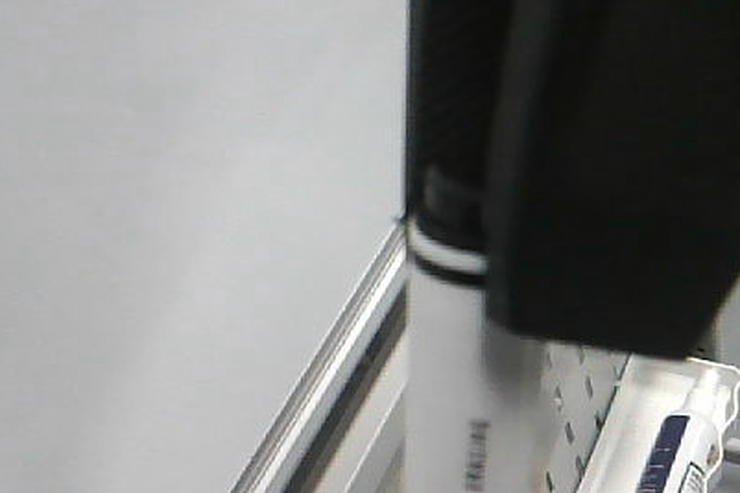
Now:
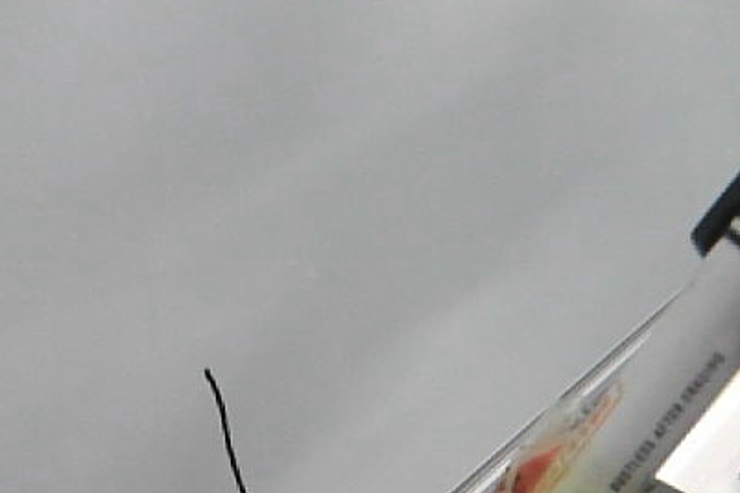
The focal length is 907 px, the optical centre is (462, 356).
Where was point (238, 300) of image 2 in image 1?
out of view
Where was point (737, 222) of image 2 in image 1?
moved
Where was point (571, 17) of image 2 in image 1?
out of view
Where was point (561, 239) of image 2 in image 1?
out of view
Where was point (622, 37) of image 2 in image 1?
out of view
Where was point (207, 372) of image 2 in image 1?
out of view
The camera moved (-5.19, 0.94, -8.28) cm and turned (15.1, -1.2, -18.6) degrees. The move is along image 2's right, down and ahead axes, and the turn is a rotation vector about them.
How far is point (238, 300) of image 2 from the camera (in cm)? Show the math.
Match in image 1: out of view, so can't triangulate
Depth by eye ≈ 25.4 cm
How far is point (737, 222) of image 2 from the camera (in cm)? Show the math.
Match in image 1: it moved, so can't triangulate
Depth by eye ≈ 14.3 cm
